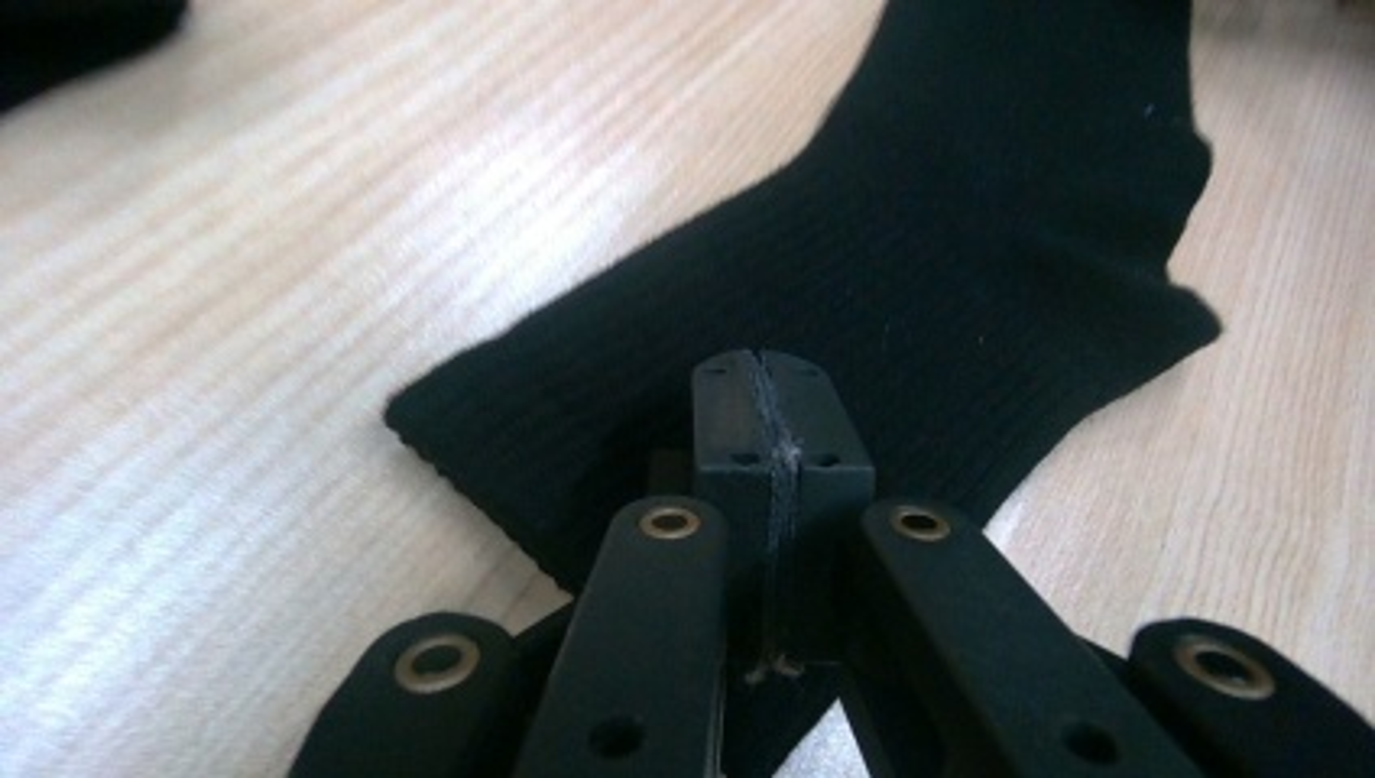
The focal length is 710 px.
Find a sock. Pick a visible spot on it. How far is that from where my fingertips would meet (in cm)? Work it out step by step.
Where the fingertips would meet: pixel (747, 436), depth ≈ 11.4 cm
Sock: pixel (938, 260), depth ≈ 13.9 cm
Ahead = object depth − fingertip depth = 13.9 − 11.4 = 2.5 cm
Right of the fingertips ≈ 4.0 cm
Down from the fingertips ≈ -3.3 cm
Distance = √(ahead² + right² + down²) = √(2.5² + 4.0² + (-3.3)²) = 5.8 cm
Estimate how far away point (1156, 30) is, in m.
0.190
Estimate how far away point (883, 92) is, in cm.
16.0
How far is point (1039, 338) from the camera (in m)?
0.135
